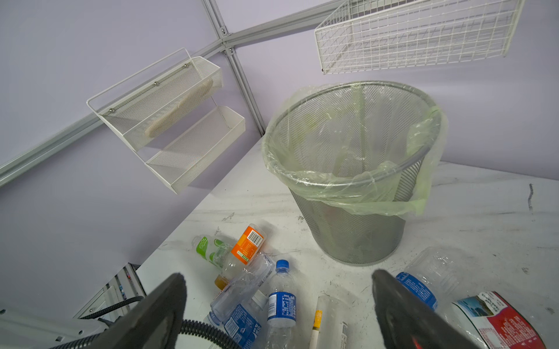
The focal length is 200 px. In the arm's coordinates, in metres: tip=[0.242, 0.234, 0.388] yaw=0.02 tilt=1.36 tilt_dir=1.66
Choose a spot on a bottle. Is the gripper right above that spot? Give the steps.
Bottle: pixel (282, 299)
Going straight down, the gripper lands: below the image
Offset right in the image ≈ -0.098 m
Offset up in the image ≈ 0.106 m
Image right, in the arm's axes = (cos(yaw), sin(yaw)) = (cos(0.02), sin(0.02)) = (1.000, 0.020)
Image up, in the arm's axes = (-sin(yaw), cos(yaw)) = (-0.020, 1.000)
Move = offset right × image right + offset up × image up = -0.098 × (1.000, 0.020) + 0.106 × (-0.020, 1.000) = (-0.100, 0.104) m
Target = tip + move = (0.242, 0.234) + (-0.100, 0.104) = (0.142, 0.338) m
Length of the move = √((-0.100)² + 0.104²) = 0.144 m
Lined up (within 0.02 m)? 0.144 ≥ 0.02, so no
